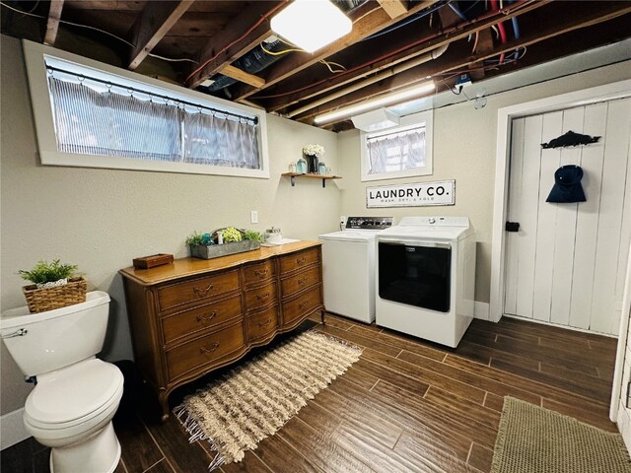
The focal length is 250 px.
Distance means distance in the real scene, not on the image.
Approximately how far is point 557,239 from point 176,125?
3.63 metres

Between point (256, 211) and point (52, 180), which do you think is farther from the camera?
point (256, 211)

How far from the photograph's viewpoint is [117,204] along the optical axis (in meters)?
1.80

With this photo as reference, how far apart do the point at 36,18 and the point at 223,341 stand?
2.32 metres

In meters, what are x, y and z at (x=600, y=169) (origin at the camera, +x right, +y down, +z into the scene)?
(2.43, -0.57, 2.15)

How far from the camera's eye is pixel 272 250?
2268mm

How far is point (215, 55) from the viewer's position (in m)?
1.76

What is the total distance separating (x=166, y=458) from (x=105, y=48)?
104 inches

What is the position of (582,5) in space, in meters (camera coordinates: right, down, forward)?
(1.57, -1.36, 1.49)

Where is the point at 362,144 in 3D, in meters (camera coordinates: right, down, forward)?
(0.63, -1.23, 3.37)

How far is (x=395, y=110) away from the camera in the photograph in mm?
2826

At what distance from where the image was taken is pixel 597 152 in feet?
7.06

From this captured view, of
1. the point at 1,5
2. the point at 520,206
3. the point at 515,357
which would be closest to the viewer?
the point at 1,5

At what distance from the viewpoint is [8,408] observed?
1.48 meters

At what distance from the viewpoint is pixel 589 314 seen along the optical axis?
2.32 m

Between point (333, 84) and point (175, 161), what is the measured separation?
1.50 meters

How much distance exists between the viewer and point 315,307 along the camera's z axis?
2588mm

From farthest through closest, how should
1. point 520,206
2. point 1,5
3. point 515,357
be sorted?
point 520,206
point 515,357
point 1,5

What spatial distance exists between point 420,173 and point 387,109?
0.80 meters

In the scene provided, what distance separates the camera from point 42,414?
1.11 m

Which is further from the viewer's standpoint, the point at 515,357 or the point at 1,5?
the point at 515,357

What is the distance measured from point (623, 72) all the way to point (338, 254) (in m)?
2.70
